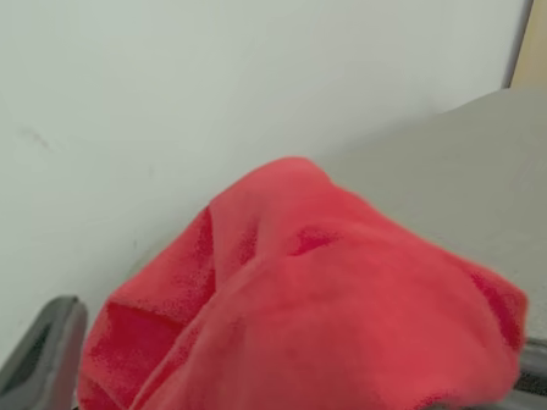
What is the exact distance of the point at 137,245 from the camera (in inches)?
30.63

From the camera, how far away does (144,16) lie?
2.233 feet

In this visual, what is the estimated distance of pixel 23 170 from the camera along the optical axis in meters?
0.609

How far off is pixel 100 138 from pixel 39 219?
0.385ft

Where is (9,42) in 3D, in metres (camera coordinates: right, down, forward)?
(-0.252, -0.158, 0.559)

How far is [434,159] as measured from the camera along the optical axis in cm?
98.4

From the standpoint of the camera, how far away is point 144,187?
0.757 metres

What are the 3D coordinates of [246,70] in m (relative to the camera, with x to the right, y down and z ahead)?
(-0.039, -0.185, 0.846)

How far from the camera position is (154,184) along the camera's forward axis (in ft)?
2.528

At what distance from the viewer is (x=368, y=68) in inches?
43.21

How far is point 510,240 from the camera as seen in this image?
2.267ft

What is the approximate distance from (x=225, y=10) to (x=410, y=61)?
21.28 inches

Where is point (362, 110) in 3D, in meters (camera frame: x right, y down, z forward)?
(0.158, -0.169, 1.133)

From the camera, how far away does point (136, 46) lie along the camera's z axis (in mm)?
685

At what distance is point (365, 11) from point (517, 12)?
70.7 cm
